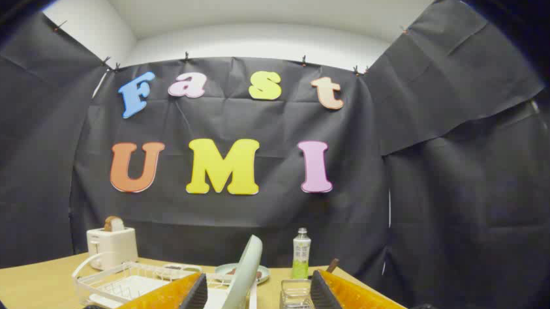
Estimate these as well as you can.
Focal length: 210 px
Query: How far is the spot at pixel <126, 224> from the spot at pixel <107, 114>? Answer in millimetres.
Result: 744 mm
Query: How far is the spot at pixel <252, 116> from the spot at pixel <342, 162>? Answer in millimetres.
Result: 549 mm
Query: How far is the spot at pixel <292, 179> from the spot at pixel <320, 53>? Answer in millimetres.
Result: 1144 mm
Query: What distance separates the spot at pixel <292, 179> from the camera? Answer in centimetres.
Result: 102.0 cm
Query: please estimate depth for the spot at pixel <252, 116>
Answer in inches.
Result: 43.6 in
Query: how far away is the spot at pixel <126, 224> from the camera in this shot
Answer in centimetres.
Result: 80.0 cm
